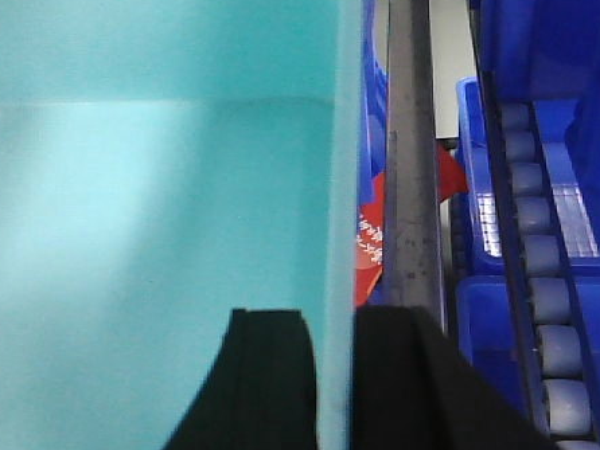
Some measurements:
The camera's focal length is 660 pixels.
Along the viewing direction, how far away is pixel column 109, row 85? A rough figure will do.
Looks like 9 inches.
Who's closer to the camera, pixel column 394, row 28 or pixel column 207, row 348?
Pretty sure it's pixel column 207, row 348.
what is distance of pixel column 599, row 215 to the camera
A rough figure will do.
Close to 17 inches.
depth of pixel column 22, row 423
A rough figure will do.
Pixel column 22, row 423 sits about 8 inches away.
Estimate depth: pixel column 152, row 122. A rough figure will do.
Close to 10 inches.
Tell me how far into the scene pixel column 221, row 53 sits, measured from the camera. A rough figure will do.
Estimated at 9 inches.
